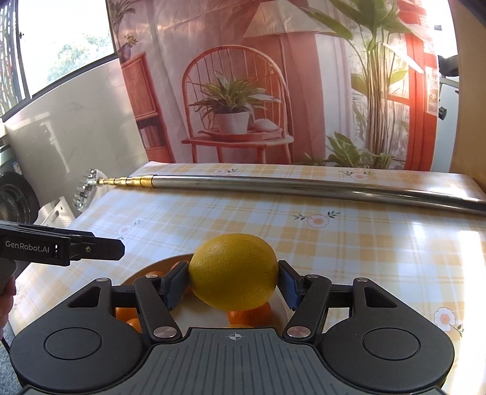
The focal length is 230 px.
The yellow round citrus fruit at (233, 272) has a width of 50 millimetres.
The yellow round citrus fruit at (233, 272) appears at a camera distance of 116 millimetres.
